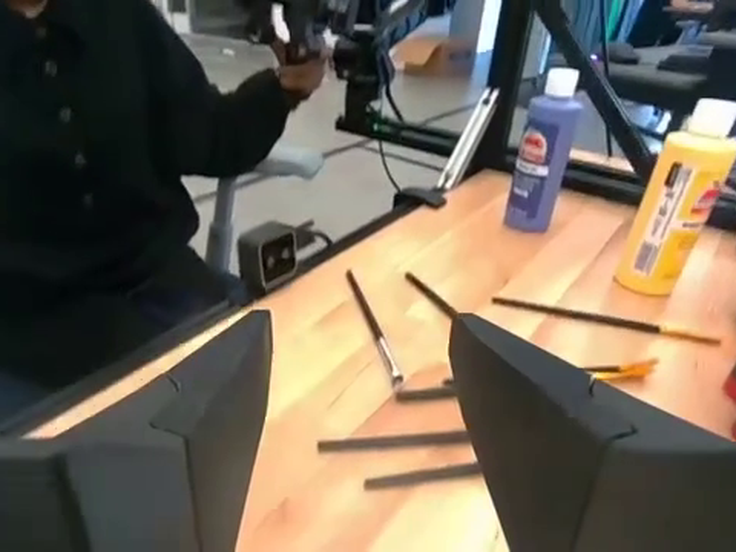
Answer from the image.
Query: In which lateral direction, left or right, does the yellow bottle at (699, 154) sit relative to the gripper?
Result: Right.
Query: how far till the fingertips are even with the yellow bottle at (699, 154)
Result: That'd be 28.9 cm.
